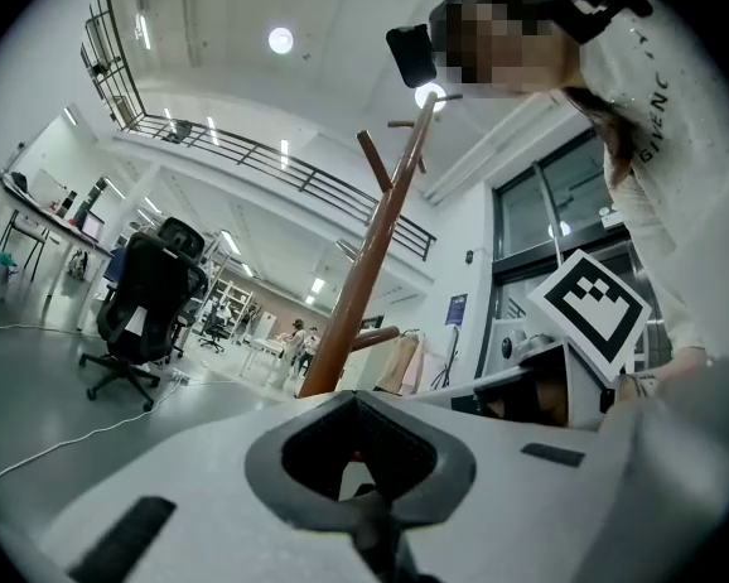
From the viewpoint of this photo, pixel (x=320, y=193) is 3.14 m away.
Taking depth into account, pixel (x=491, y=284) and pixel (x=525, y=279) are 0.50 m apart.
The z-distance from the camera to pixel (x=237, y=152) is 2.64 m.
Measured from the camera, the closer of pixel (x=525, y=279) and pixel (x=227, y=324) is pixel (x=525, y=279).
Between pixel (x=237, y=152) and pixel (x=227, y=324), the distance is 4.21 m.
